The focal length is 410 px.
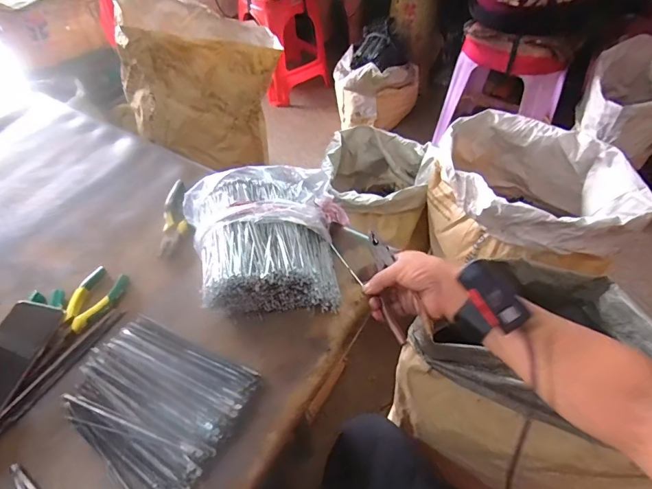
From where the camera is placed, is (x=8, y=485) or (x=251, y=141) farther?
(x=251, y=141)

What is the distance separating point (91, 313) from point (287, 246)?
273mm

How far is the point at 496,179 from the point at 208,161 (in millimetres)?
781

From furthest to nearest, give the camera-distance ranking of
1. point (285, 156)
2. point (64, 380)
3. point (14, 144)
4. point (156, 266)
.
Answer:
point (285, 156), point (14, 144), point (156, 266), point (64, 380)

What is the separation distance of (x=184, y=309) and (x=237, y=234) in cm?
13.3

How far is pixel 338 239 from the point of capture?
0.645 m

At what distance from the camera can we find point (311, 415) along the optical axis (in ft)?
2.845

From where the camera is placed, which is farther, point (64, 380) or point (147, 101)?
point (147, 101)

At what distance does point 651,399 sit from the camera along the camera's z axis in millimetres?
317

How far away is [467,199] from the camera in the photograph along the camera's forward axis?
2.406 feet

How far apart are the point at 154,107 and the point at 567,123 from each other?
1514 millimetres

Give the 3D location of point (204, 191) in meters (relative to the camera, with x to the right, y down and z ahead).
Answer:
(-0.170, -0.073, 0.570)

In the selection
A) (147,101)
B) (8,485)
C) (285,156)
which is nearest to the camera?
(8,485)

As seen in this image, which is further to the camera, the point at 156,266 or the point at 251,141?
the point at 251,141

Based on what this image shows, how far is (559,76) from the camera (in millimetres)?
1452

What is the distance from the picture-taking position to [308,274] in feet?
1.629

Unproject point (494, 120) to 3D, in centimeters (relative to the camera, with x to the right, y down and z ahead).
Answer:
(37.0, -27.2, 89.7)

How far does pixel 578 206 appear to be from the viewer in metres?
0.936

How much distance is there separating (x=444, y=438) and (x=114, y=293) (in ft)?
1.742

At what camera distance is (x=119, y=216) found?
669 mm

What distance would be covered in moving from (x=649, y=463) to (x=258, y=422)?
1.165 ft

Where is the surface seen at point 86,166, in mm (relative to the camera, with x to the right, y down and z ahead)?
(-442, -144, 754)

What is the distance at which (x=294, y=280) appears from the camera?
48.8cm
